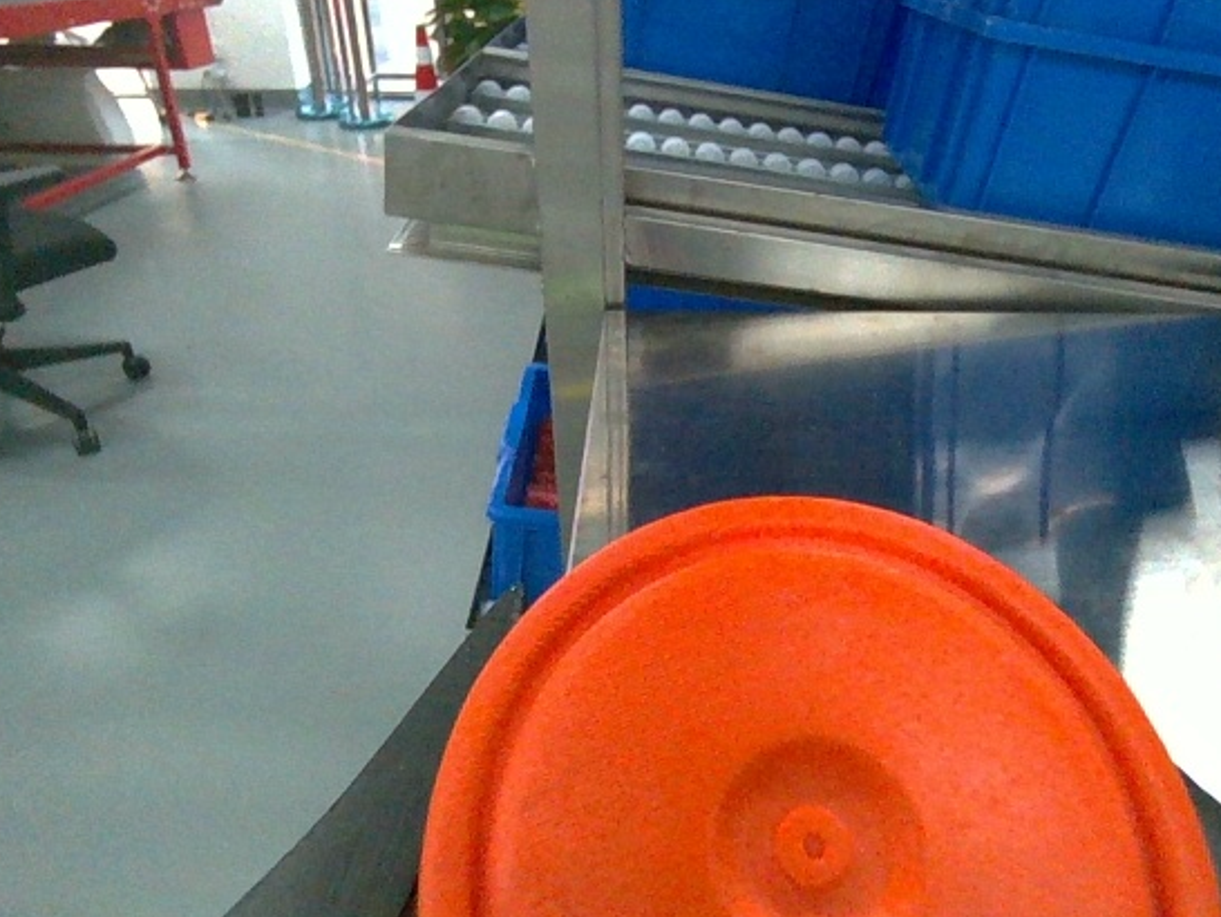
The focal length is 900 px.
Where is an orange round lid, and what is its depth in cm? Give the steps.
Location: (790, 716)
Edges: (459, 719), (1146, 719)
Apparent size = 1146 − 459 = 687 px
Actual size ≈ 5.1 cm
Distance from the camera = focal length × actual size ÷ apparent size = 900 × 5.1 ÷ 687 = 6.7 cm
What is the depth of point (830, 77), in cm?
121.5
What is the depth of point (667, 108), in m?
1.13
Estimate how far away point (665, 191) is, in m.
0.75
